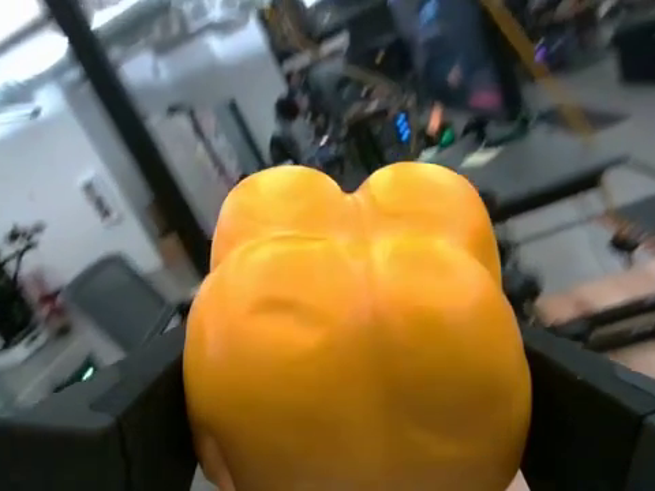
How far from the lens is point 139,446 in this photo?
0.209ft

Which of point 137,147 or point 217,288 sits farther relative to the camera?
point 137,147

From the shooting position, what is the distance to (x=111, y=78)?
548 mm

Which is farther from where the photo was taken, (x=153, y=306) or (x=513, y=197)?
(x=153, y=306)

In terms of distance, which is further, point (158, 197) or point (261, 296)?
point (158, 197)

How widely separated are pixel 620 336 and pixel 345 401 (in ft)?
2.350

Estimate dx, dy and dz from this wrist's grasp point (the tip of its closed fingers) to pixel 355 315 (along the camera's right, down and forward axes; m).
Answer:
(-0.002, -0.008, -0.039)

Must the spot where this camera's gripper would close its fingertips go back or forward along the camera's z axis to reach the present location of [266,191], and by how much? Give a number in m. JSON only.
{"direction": "back", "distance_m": 0.022}

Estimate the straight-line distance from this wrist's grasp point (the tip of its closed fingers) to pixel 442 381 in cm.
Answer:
4.1

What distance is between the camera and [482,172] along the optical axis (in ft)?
3.653

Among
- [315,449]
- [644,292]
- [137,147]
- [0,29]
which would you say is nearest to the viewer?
[315,449]

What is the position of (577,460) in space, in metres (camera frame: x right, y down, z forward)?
(0.041, 0.035, 0.073)

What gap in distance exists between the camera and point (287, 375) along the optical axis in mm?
68

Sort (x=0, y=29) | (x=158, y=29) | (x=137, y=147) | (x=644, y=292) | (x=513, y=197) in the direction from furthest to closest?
(x=158, y=29)
(x=0, y=29)
(x=513, y=197)
(x=644, y=292)
(x=137, y=147)

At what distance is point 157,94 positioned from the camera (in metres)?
4.747

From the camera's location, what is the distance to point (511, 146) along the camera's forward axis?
1.199m

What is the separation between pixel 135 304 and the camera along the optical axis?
4.941ft

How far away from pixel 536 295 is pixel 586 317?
294 mm

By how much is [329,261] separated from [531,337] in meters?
0.044

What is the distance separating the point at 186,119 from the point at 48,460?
5170 millimetres

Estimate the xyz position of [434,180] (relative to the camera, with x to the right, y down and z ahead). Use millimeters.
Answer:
(22, -13, 91)

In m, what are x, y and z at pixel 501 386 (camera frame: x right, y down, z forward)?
(0.028, 0.022, 0.071)

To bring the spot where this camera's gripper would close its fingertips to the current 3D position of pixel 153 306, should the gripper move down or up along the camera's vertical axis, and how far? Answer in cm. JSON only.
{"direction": "down", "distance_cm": 19.6}

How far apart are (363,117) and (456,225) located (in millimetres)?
3582

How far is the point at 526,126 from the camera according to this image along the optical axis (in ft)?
4.189

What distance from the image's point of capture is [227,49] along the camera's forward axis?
469.4 centimetres

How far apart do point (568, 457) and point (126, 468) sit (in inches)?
2.75
